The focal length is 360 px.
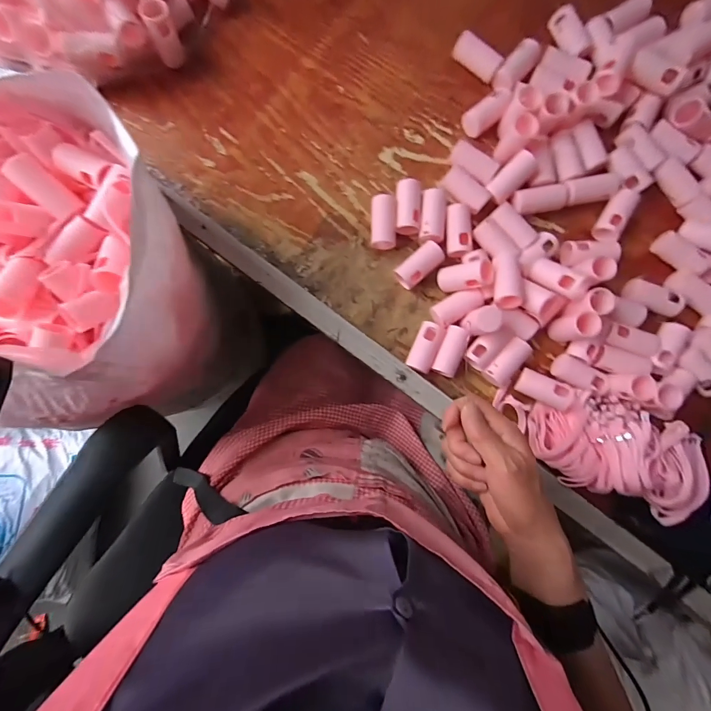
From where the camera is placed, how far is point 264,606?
0.18 metres

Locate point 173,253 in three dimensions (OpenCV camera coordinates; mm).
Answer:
(-182, -102, 359)

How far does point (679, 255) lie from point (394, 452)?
452 millimetres

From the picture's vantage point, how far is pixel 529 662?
0.20m

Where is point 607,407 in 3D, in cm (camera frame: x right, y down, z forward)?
(31.4, 6.5, 44.6)

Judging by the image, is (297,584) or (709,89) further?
(709,89)

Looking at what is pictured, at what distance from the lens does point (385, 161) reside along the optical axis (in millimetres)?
483

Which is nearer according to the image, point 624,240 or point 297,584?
point 297,584

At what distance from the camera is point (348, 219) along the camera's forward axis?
1.566 feet

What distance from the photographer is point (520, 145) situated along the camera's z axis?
0.44 metres

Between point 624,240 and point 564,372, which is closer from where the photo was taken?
point 564,372

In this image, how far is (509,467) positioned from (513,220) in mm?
329

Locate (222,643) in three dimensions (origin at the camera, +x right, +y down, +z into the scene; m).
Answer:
(-0.062, 0.135, 0.167)

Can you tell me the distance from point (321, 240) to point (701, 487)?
560 mm

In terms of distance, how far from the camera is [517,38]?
0.51m

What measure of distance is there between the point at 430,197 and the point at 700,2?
0.47 meters

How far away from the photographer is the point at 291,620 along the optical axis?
0.18 meters

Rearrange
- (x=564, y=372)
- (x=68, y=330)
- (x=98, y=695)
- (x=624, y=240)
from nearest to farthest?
(x=98, y=695) → (x=68, y=330) → (x=564, y=372) → (x=624, y=240)

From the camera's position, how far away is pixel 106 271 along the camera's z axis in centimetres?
35.0

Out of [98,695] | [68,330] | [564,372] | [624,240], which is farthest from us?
[624,240]

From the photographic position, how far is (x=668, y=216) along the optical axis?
1.576ft

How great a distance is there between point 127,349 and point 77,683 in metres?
0.23

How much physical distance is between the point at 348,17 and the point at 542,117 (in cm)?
29.6
